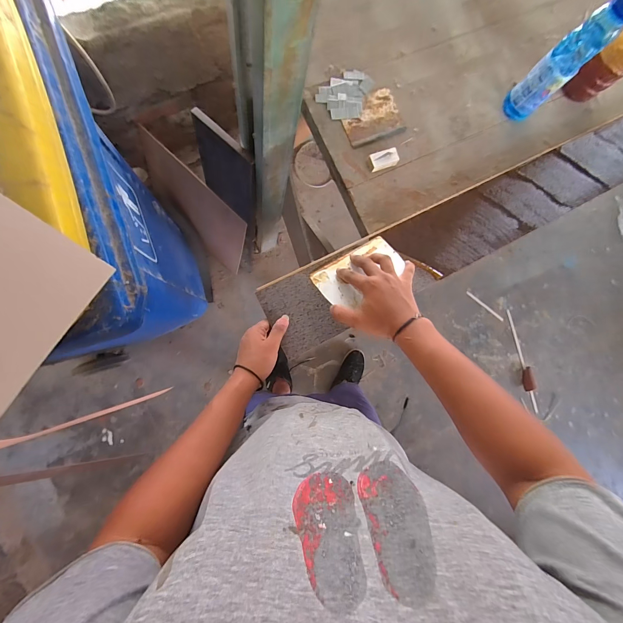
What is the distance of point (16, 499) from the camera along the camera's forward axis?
45.70 inches

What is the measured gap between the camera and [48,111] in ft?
1.08

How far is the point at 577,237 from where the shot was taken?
1.50 metres

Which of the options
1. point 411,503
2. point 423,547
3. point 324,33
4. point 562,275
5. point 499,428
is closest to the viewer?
point 423,547

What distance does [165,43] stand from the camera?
77.4 centimetres

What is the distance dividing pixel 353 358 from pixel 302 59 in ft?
3.51

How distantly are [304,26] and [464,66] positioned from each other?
17.25 inches

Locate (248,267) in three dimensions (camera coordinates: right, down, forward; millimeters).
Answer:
(-274, -192, 1295)

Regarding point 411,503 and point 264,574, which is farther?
point 411,503

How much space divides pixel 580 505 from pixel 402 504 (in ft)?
0.54

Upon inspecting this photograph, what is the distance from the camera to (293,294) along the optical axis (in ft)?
1.69

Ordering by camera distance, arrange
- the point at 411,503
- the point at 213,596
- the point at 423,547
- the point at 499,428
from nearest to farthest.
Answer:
the point at 213,596
the point at 423,547
the point at 411,503
the point at 499,428

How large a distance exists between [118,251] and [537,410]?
186.4 cm

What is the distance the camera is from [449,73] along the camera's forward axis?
2.001ft

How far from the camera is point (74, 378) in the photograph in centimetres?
124.9

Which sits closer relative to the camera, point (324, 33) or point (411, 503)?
point (411, 503)

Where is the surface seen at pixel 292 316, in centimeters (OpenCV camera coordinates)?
(-3.3, 0.9, 51.3)

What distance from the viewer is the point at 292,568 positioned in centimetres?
18.1

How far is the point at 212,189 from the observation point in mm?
922

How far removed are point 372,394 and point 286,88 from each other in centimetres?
123.5

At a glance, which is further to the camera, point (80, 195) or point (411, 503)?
point (80, 195)

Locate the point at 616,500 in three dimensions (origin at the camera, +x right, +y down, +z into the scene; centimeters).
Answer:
(26.5, 16.4, 25.9)

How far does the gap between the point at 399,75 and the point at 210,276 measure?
0.98m
